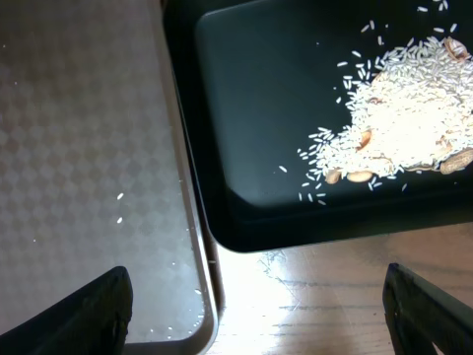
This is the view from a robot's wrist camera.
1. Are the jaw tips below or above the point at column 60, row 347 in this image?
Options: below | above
above
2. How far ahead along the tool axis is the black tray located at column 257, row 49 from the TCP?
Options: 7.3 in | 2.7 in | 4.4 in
7.3 in
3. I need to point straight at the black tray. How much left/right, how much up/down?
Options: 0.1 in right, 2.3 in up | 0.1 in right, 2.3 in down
0.1 in right, 2.3 in up
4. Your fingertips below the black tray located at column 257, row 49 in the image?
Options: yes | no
yes
